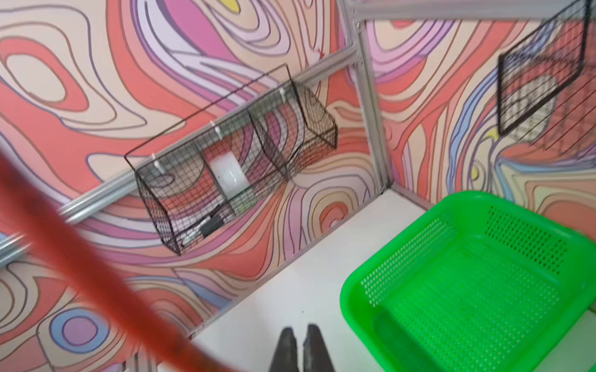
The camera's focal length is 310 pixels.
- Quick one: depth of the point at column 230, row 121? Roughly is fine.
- 62 cm
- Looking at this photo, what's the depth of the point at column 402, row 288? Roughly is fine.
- 64 cm
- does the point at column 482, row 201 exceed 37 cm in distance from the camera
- yes
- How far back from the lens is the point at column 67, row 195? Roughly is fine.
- 56 cm
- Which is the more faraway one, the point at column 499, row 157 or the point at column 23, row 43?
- the point at column 499, row 157
